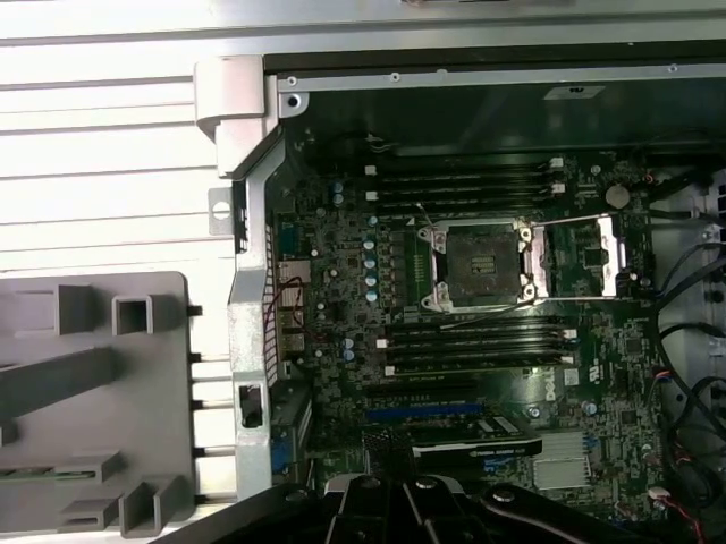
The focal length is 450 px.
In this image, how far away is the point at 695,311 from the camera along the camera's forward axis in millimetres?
380

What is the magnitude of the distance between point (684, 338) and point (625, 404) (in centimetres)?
8.1

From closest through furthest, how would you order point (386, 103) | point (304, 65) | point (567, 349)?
1. point (304, 65)
2. point (386, 103)
3. point (567, 349)

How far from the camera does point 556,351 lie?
1.175 feet

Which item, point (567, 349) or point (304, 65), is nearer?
point (304, 65)

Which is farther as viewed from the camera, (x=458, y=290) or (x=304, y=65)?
(x=458, y=290)

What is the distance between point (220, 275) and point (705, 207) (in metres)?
0.422

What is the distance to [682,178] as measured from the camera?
38.1cm

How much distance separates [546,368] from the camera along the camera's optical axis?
1.193ft

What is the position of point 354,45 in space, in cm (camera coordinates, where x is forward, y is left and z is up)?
(39.0, 0.6, 20.1)

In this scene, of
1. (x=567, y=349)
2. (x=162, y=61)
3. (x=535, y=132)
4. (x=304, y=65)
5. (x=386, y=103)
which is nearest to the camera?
(x=304, y=65)

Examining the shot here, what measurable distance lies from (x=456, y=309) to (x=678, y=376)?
0.601ft

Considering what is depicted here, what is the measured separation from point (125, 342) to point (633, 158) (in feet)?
1.476

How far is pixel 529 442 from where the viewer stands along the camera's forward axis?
11.47 inches

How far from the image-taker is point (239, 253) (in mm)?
227

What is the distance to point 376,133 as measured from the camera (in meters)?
0.308

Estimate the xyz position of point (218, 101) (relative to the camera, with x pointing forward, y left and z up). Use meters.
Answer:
(0.214, 0.068, 0.084)

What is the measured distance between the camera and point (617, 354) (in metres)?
0.366

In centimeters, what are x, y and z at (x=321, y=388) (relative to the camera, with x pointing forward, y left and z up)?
(36.0, 3.1, -8.9)

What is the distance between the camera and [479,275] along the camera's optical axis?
362 millimetres

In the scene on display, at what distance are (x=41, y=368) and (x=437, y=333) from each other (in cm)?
27.8

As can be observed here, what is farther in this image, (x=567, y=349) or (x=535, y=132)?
(x=567, y=349)
